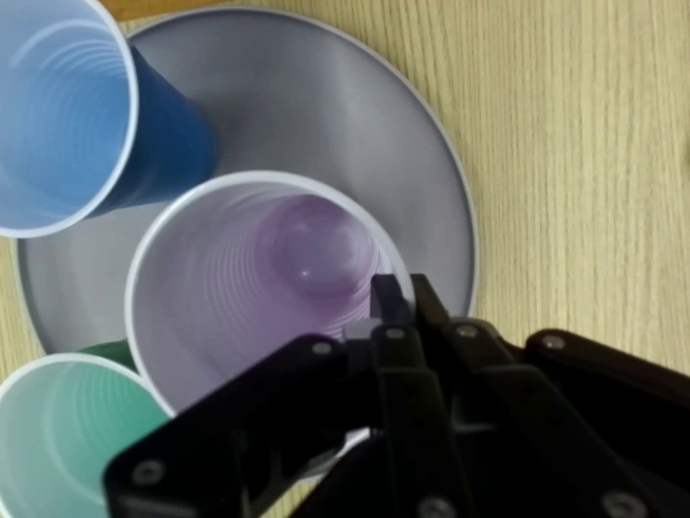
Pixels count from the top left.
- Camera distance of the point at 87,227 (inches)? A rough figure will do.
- 12 inches
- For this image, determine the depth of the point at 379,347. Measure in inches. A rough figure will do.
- 5 inches
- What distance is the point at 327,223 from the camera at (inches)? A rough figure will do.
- 10 inches
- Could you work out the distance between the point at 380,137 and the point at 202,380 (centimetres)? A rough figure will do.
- 16 centimetres
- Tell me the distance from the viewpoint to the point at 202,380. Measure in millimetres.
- 168 millimetres
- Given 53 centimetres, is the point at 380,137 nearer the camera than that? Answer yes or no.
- Yes
